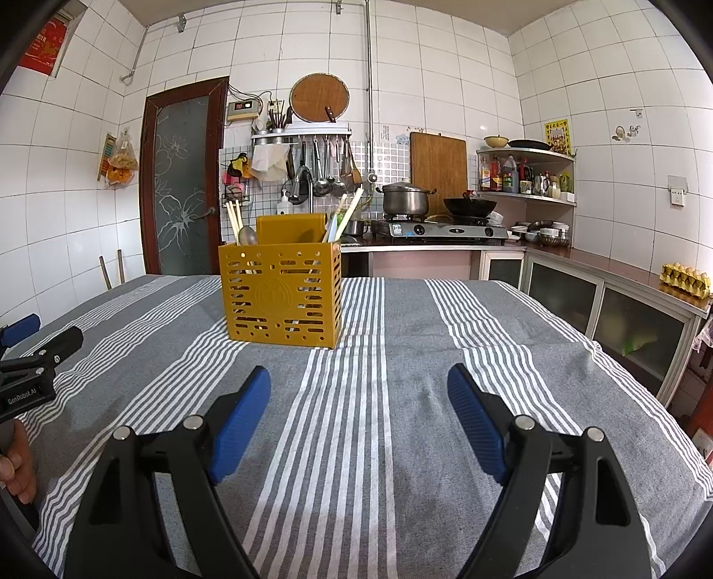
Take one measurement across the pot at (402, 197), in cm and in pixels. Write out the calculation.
Real size ≈ 16.6 cm
Opposite edges: (405, 215), (406, 182)
Size in the image = √((406 - 405)² + (215 - 182)²) = 33 px
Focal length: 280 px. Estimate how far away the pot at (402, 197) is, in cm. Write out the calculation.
Depth = focal length × real size / size in the image = 280 × 16.6 / 33 = 140.8 cm
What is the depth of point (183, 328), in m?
0.367
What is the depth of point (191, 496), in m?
0.043
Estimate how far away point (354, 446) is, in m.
0.186
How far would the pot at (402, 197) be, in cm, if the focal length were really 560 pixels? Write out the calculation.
Depth = focal length × real size / size in the image = 560 × 16.6 / 33 = 281.7 cm
